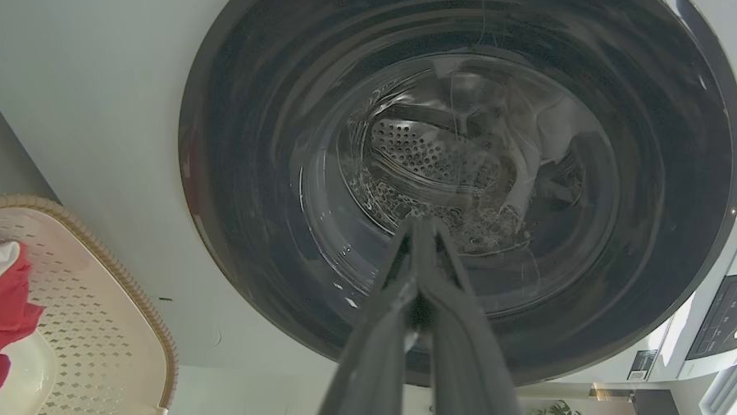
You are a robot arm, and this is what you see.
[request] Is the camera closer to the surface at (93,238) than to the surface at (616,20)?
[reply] No.
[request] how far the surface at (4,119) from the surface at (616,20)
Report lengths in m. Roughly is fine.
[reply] I get 0.60 m.
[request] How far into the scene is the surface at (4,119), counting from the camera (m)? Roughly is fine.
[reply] I'd say 0.46 m.
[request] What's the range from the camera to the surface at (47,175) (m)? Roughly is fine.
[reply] Around 0.46 m.
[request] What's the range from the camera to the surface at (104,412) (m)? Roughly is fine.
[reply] The surface at (104,412) sits about 0.47 m away.
